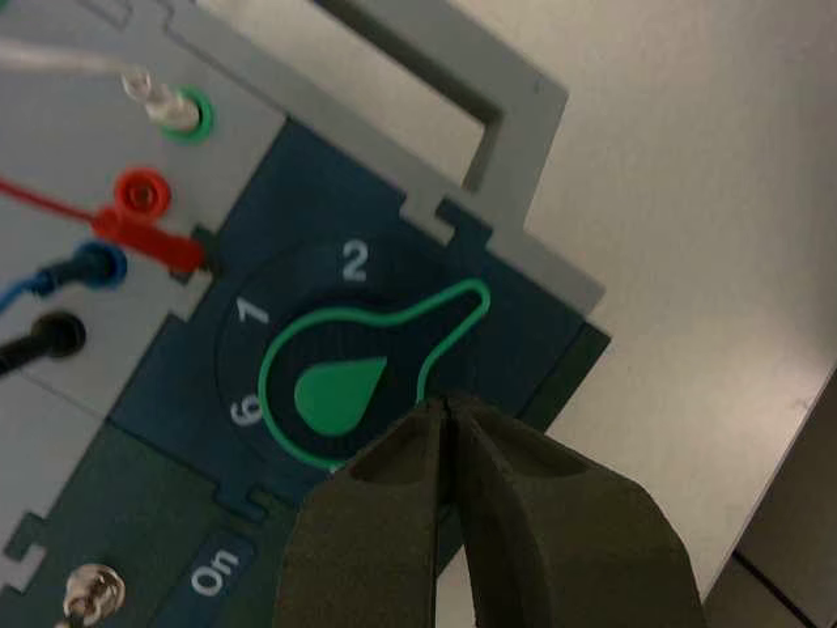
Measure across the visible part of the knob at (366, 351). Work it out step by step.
Physical size ~ 5.9 cm
Edges: (269, 432), (441, 290)
Size in the image = sqrt((441 - 269)**2 + (432 - 290)**2) = 223 px
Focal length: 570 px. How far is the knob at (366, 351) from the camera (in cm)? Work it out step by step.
Depth = focal length * physical size / size in the image = 570 * 5.9 / 223 = 15.1 cm
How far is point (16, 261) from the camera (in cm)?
15.0
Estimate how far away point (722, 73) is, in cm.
23.5
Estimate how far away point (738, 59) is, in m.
0.23
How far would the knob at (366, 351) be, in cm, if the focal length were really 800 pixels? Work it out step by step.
Depth = focal length * physical size / size in the image = 800 * 5.9 / 223 = 21.2 cm
